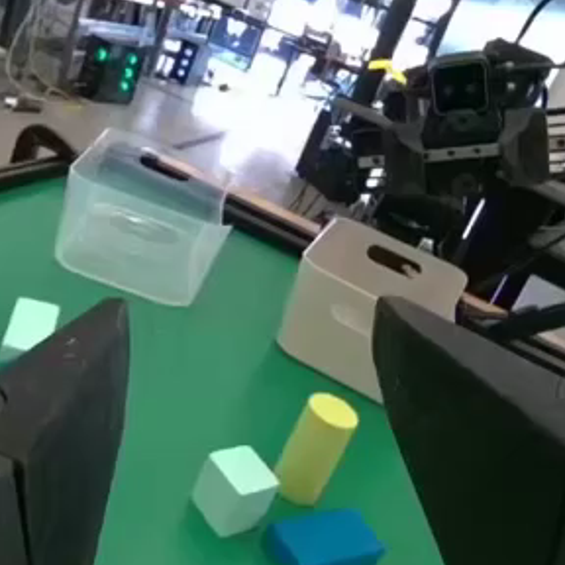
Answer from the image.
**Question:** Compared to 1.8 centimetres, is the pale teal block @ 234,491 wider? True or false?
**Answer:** True.

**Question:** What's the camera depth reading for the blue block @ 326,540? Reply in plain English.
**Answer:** It's about 33.4 centimetres away.

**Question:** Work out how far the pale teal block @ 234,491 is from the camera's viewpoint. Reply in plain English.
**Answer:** Close to 32.1 centimetres.

